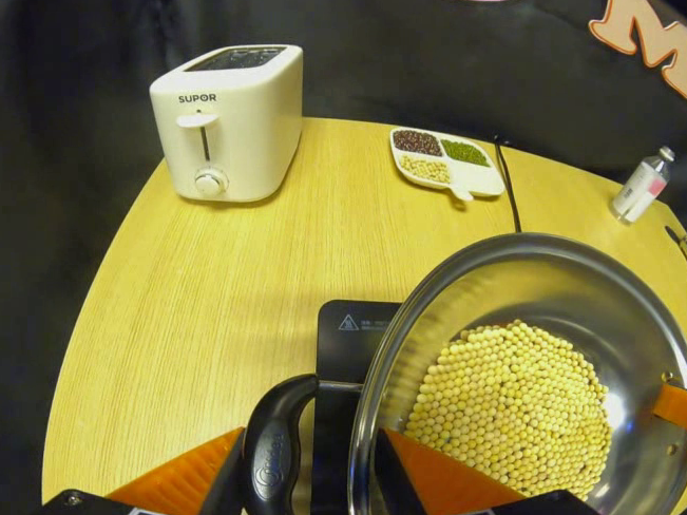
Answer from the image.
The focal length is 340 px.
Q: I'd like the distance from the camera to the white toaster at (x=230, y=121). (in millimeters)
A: 266 mm
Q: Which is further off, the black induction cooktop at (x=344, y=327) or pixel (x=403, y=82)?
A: pixel (x=403, y=82)
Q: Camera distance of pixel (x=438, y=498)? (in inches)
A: 2.9 in
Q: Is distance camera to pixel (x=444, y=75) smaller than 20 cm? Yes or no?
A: no
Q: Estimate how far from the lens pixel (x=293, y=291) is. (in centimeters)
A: 29.4 cm
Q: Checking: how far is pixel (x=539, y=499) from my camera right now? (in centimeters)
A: 5.9 cm
